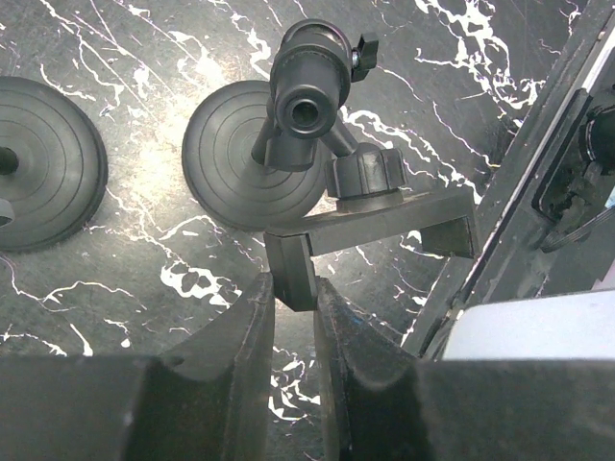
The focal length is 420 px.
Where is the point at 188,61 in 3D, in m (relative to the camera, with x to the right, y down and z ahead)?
(-0.088, -0.124, 0.306)

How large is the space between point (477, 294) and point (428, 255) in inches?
2.54

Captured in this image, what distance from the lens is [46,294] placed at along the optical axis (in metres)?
0.281

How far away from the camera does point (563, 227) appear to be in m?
0.399

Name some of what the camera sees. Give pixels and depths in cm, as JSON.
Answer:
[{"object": "bar", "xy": [381, 218], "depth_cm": 12.9}]

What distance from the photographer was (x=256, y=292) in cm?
12.0

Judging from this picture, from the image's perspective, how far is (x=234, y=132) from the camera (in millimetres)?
314

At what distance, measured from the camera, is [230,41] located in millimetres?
314

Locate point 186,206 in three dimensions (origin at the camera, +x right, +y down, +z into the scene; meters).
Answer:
(-0.089, -0.018, 0.307)

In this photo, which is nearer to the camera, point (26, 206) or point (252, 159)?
point (26, 206)

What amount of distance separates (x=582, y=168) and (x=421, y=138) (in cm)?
17.5

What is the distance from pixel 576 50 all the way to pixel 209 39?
352mm

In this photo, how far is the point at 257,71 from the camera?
0.320 m

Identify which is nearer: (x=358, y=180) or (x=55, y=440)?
(x=55, y=440)

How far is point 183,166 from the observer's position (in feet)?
1.001

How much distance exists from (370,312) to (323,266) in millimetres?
58

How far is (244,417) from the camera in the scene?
0.061 metres

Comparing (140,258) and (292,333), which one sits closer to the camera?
(140,258)
